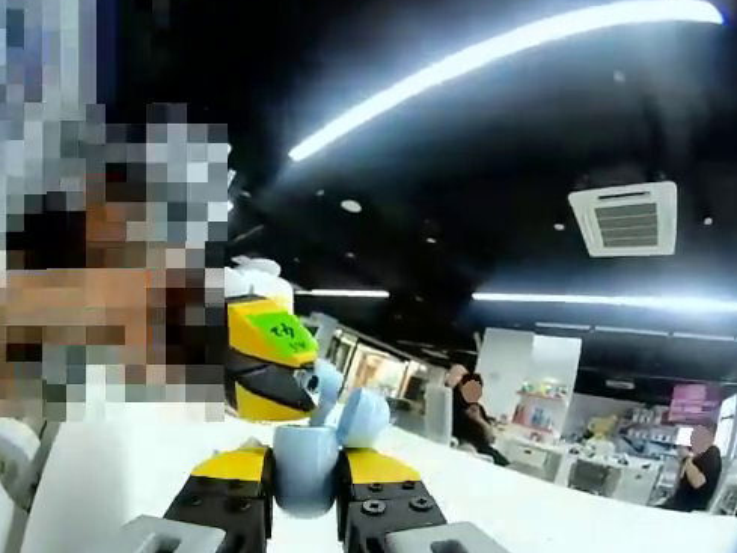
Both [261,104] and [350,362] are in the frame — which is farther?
[350,362]

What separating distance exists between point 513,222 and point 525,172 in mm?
667

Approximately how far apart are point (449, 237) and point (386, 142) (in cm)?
137.4

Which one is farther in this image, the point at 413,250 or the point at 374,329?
the point at 374,329

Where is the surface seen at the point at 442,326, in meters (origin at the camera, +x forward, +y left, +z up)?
(5.855, -1.408, -0.912)

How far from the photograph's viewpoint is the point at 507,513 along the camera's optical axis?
0.43 meters

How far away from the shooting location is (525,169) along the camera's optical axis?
86.39 inches

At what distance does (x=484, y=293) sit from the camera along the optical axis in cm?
424.3

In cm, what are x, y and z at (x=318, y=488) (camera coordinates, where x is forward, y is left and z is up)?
(8.3, 1.3, -6.6)

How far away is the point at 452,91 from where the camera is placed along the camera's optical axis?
182.9 centimetres

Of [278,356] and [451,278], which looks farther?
[451,278]

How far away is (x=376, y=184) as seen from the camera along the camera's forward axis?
3.08 m

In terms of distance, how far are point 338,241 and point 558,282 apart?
2971 millimetres

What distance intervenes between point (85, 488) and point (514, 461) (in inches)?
125.13

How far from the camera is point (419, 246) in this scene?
3.87m

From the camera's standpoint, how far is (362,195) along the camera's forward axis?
330.0cm

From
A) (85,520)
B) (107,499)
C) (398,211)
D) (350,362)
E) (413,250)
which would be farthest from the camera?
(350,362)

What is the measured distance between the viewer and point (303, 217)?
160.35 inches

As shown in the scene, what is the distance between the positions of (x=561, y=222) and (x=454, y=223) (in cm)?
112.9

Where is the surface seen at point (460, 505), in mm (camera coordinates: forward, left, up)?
(442, -184, -394)

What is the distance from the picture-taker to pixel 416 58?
1.69 metres

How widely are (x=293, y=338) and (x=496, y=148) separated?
2.44 meters

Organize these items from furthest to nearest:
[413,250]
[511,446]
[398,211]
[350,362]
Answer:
1. [350,362]
2. [413,250]
3. [398,211]
4. [511,446]
